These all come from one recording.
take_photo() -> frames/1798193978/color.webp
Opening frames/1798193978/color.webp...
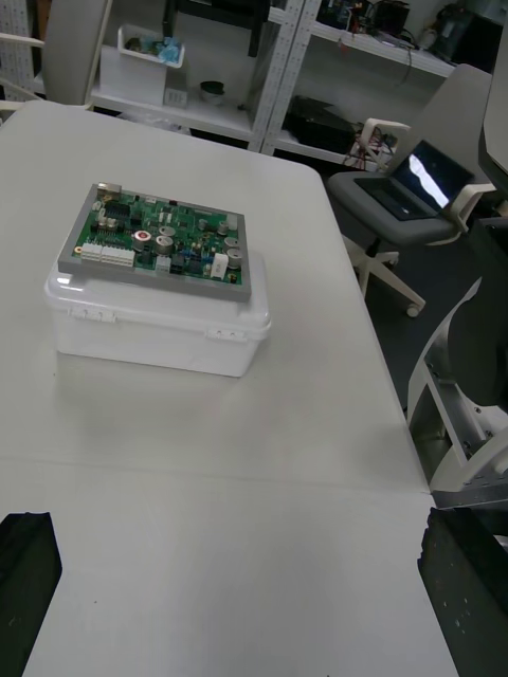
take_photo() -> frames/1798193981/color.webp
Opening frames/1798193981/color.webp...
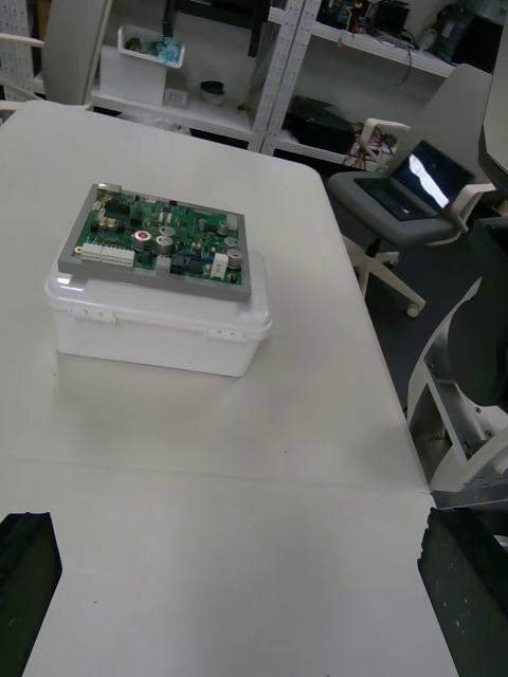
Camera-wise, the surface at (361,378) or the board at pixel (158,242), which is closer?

board at pixel (158,242)

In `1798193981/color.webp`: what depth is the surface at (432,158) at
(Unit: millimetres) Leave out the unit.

1831

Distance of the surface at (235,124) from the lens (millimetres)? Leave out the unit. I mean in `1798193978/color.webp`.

2802

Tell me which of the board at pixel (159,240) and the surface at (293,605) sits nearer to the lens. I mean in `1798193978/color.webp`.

surface at (293,605)

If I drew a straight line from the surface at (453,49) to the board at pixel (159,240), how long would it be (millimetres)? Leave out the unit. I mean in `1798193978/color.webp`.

2922

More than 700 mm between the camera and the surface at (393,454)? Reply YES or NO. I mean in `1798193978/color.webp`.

NO

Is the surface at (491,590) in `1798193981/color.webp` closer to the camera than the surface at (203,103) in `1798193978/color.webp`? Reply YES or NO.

YES

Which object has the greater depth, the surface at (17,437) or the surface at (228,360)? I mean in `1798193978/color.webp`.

surface at (228,360)

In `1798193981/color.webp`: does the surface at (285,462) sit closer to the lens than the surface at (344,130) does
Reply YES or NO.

YES

